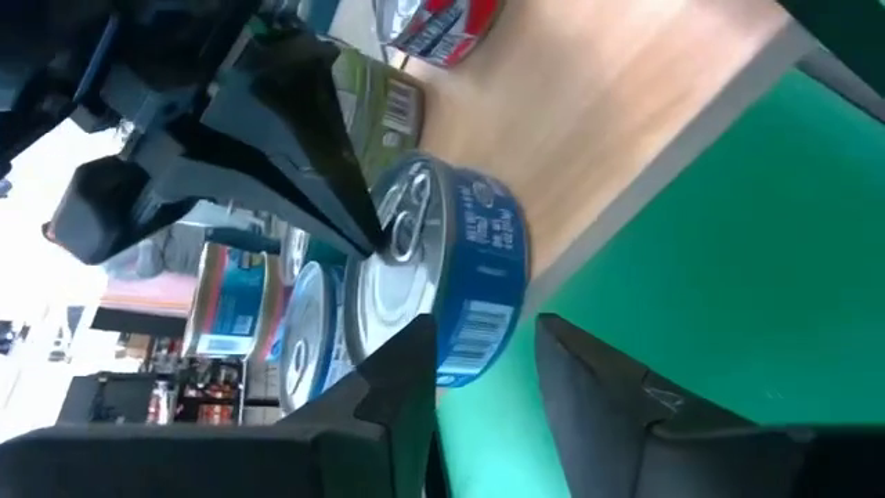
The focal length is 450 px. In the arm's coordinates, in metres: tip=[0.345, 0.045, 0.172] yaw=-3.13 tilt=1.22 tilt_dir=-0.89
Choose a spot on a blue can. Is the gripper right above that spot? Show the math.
Blue can: pixel (450, 277)
Going straight down, the gripper lands at: (824, 395)
Offset right in the image ≈ -0.023 m
Offset up in the image ≈ 0.024 m
Image right, in the arm's axes = (cos(yaw), sin(yaw)) = (cos(-3.13), sin(-3.13)) = (-1.000, -0.012)
Image up, in the arm's axes = (-sin(yaw), cos(yaw)) = (0.012, -1.000)
Move = offset right × image right + offset up × image up = -0.023 × (-1.000, -0.012) + 0.024 × (0.012, -1.000) = (0.023, -0.024) m
Goal = tip + move = (0.345, 0.045) + (0.023, -0.024) = (0.368, 0.021) m
Distance to move = √(0.023² + (-0.024)²) = 0.033 m
Lined up (within 0.02 m)? 0.033 ≥ 0.02, so no
